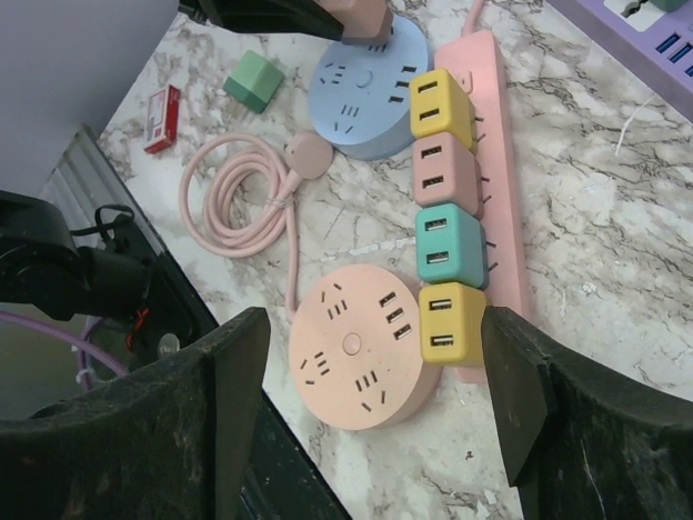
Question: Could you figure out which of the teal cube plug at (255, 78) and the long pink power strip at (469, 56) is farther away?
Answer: teal cube plug

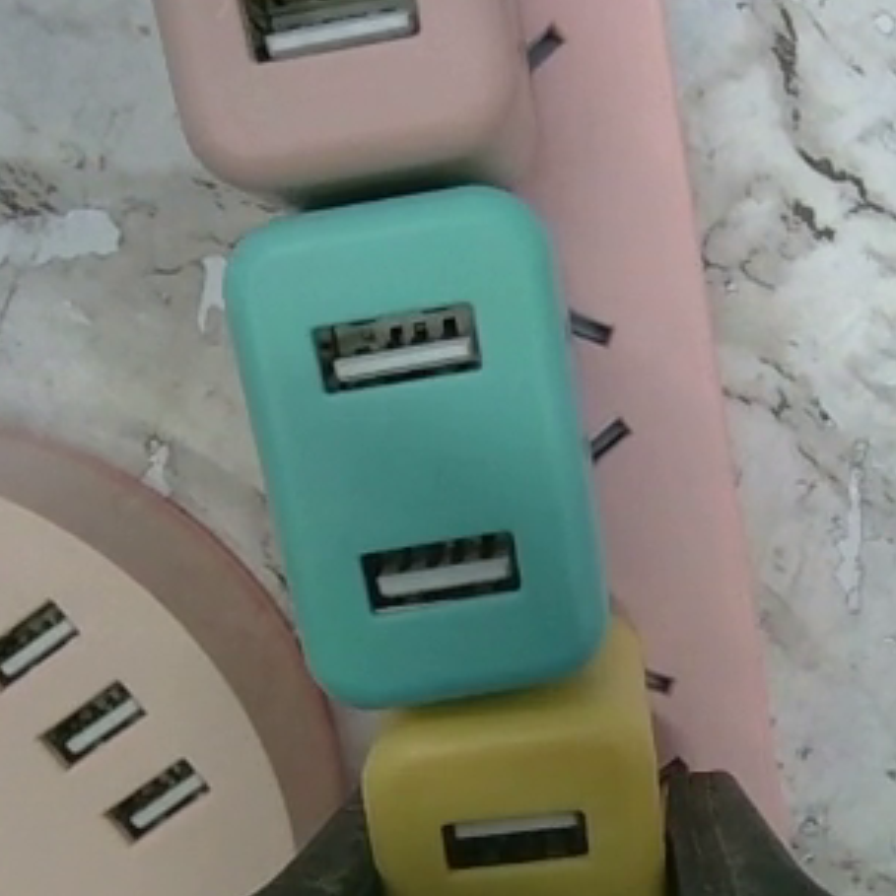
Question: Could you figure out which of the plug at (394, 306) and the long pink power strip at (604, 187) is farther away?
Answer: long pink power strip

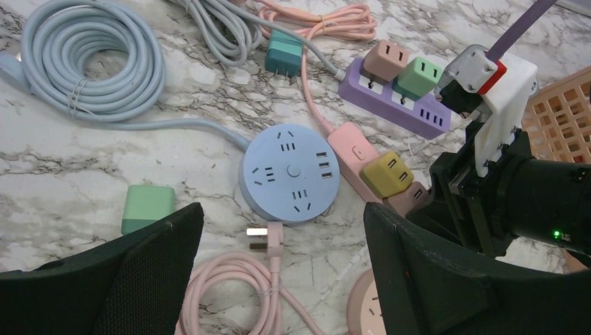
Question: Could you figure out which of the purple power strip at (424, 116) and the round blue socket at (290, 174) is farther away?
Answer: purple power strip

